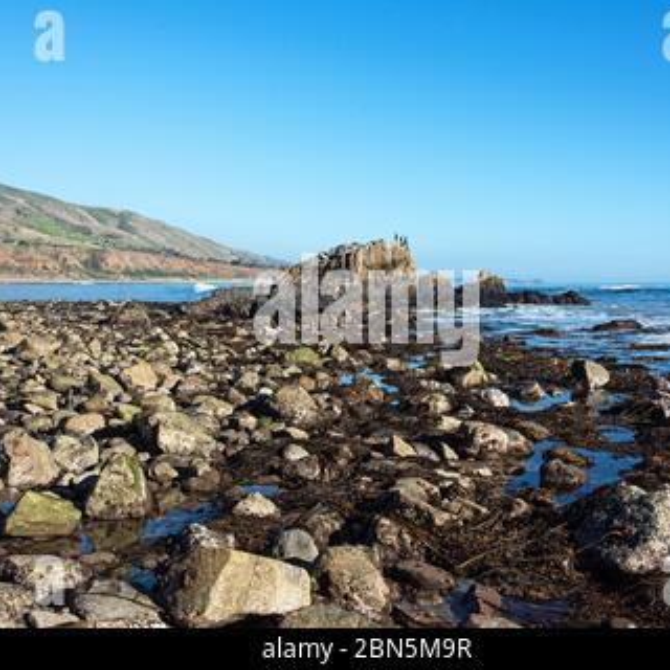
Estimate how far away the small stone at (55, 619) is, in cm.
497.7
